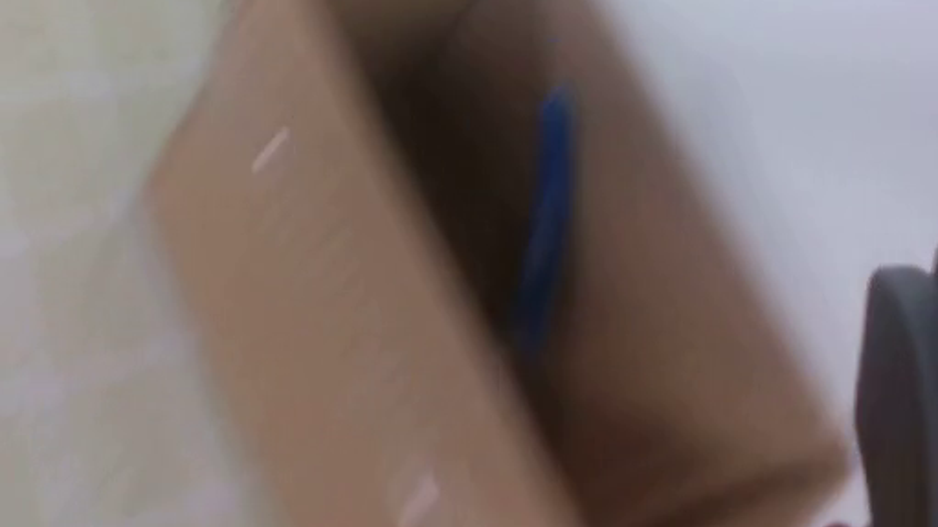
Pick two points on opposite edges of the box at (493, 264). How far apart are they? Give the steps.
Physical span ≈ 15.7 cm
Edges: (230, 409), (684, 160)
Span in pixels = √((684 − 230)² + (409 − 160)²) = 518 px
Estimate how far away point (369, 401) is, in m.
0.28
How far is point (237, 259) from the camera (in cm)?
32.1
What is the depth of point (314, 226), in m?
0.29
